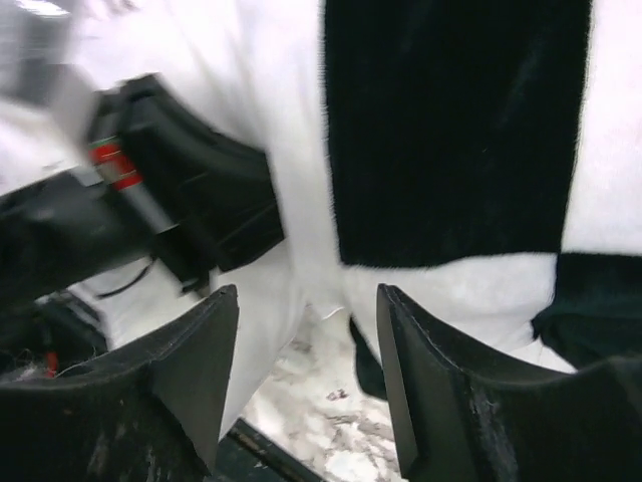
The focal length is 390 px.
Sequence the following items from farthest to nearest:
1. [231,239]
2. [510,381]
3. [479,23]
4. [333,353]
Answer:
[333,353]
[231,239]
[479,23]
[510,381]

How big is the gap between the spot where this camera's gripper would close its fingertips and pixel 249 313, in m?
0.122

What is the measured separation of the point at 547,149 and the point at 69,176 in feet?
0.663

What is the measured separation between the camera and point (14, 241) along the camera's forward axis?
0.175 meters

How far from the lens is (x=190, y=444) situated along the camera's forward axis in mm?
93

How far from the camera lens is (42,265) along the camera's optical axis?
0.182 m

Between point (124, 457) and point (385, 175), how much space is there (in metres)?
0.143

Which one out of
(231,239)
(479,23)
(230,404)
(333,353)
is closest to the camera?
(479,23)

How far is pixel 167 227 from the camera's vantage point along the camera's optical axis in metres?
0.184

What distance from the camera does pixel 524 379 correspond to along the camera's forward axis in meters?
0.061

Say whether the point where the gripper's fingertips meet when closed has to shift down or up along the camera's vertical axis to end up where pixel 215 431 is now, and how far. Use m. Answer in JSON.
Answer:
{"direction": "down", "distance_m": 0.036}

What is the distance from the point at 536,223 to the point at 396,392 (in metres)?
0.099

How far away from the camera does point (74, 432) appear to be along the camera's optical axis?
0.052m

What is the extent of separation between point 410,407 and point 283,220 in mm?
142

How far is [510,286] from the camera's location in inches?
7.15

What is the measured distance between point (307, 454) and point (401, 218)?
1.091ft

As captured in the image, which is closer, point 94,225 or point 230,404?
point 94,225

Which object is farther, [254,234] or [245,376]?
[245,376]

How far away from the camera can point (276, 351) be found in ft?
0.934

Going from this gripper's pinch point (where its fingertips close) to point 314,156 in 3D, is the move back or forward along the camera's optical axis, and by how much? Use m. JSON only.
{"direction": "forward", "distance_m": 0.037}

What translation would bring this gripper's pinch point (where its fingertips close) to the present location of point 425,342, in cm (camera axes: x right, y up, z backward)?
(2.9, -0.3, 6.1)

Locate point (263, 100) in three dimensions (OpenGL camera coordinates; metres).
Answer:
(-0.029, 0.068, -0.188)

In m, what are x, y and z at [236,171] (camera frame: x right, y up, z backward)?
(-0.043, 0.036, -0.194)

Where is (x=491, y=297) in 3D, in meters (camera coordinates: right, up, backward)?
(0.080, -0.026, -0.187)

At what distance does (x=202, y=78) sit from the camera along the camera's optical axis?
229 mm

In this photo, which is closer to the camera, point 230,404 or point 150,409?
point 150,409

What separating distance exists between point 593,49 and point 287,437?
0.414m
